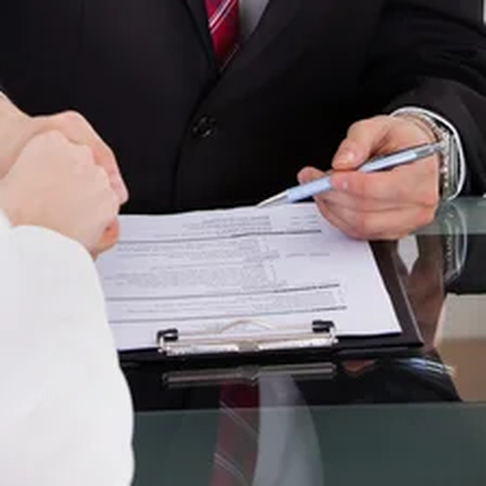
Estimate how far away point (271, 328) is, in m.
2.167
